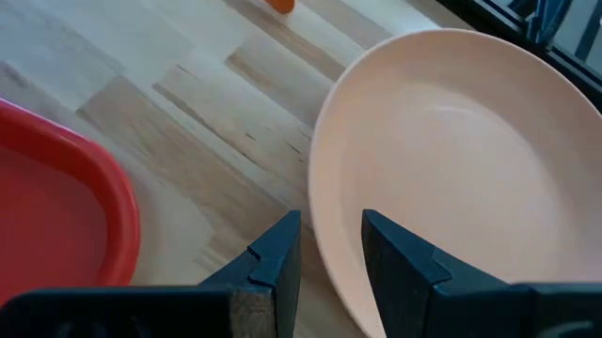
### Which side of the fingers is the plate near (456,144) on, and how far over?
109 mm to the right.

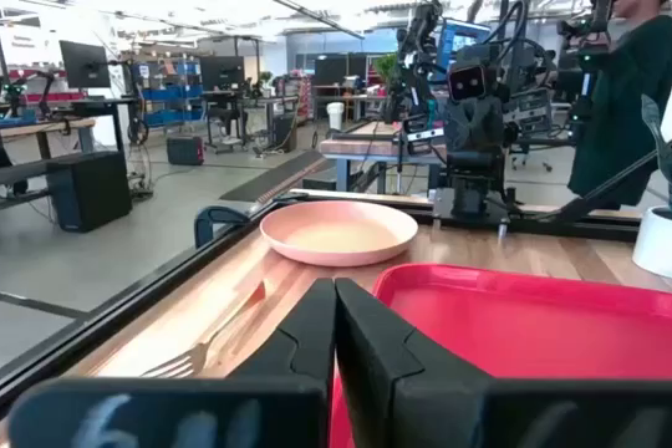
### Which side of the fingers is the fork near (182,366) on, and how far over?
120 mm to the left.

